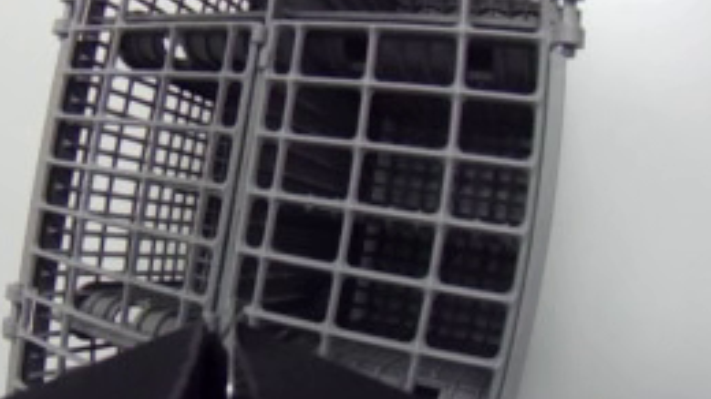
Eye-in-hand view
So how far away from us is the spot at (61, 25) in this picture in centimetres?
17.5

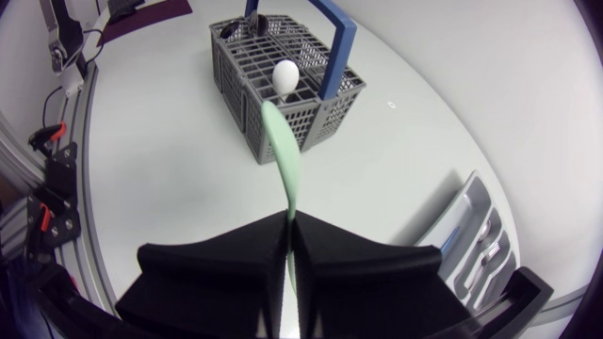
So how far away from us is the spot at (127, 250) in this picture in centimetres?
20.3

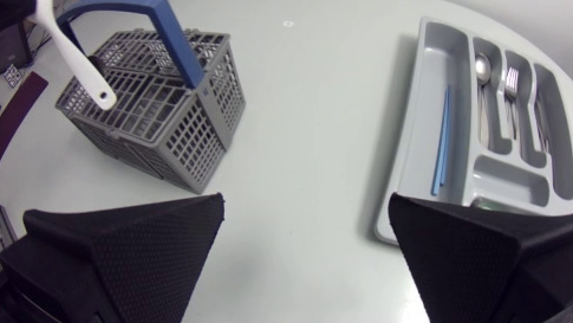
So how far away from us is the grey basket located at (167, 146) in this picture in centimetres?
22.0

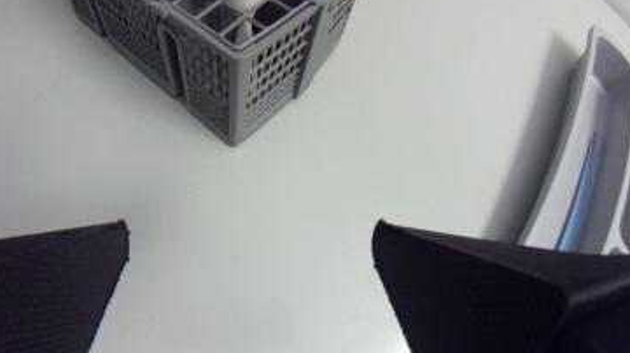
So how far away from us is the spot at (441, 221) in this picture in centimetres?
30.2

